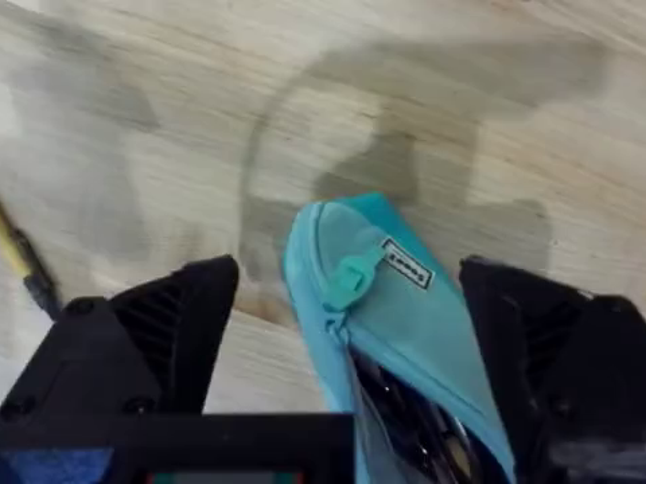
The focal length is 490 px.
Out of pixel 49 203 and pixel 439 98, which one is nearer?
pixel 439 98

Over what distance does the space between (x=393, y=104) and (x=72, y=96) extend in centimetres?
19.7

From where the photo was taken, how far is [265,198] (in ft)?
1.012

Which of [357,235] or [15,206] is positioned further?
[15,206]

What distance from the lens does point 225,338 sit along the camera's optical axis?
1.089ft

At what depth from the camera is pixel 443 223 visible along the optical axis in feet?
0.981

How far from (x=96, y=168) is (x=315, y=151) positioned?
0.140 meters

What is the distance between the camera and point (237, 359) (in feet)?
1.099

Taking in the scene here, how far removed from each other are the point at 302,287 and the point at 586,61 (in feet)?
0.666

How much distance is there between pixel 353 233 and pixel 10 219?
23.3 cm

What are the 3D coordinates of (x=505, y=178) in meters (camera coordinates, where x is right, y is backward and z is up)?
(0.109, -0.288, 0.038)

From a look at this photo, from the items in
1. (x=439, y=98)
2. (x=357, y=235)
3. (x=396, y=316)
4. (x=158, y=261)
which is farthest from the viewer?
(x=158, y=261)

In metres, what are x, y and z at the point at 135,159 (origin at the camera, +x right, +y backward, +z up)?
(-0.117, -0.313, 0.052)

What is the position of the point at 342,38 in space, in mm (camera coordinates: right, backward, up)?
(11, -283, 118)

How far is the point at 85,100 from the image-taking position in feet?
1.012

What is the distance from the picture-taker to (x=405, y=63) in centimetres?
28.1

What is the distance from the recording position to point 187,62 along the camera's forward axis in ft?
0.972

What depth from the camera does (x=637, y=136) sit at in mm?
274

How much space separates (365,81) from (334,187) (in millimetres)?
65

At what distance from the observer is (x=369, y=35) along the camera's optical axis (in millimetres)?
281

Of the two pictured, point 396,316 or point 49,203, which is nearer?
point 396,316

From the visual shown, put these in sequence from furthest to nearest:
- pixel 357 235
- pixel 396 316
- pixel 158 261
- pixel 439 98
pixel 158 261, pixel 439 98, pixel 357 235, pixel 396 316

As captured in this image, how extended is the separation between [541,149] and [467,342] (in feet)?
0.410
